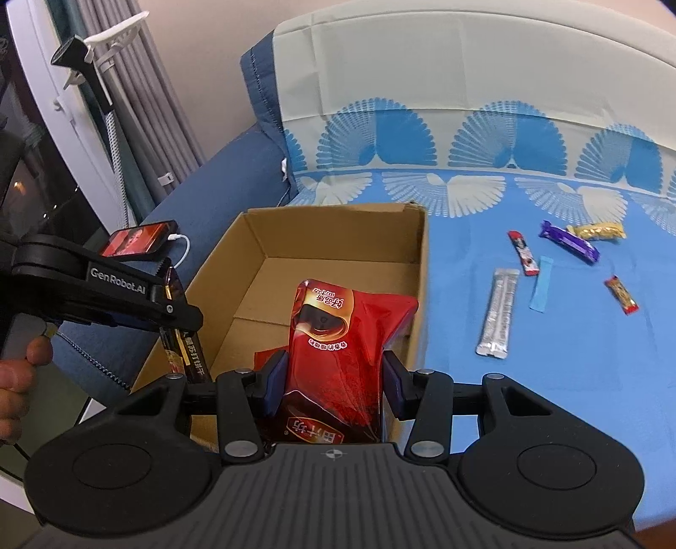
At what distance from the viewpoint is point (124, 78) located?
0.616 m

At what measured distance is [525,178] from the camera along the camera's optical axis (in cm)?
55.8

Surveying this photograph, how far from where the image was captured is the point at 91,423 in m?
0.053

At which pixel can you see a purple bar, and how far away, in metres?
[571, 241], 0.411 metres

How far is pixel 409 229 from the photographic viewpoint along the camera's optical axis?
16.37 inches

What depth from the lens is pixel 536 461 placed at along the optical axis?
0.149 ft

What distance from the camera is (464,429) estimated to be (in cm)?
29.6

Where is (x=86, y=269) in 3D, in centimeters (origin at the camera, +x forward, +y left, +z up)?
(11.0, 11.3, 0.6)

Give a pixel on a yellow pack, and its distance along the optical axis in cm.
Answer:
(600, 232), 39.9 cm

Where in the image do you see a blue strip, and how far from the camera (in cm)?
(541, 287), 39.5 cm

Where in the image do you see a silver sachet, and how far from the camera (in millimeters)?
(499, 313), 387 millimeters

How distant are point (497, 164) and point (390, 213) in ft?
1.167

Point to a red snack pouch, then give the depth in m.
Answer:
(338, 338), 0.142 m

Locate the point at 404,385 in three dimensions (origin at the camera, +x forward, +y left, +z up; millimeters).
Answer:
(97, -22, -33)

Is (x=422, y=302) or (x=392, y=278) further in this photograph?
(x=392, y=278)

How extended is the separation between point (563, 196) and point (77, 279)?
2.370ft

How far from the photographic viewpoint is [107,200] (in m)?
0.907

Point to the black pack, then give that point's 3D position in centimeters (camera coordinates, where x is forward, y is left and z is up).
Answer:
[186, 351], at (20.3, 10.6, -4.9)

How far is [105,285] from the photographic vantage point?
4.61 inches

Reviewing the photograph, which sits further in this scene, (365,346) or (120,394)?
(120,394)

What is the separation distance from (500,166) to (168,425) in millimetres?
703

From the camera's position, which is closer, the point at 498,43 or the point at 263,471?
the point at 263,471

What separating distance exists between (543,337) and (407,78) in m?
0.529
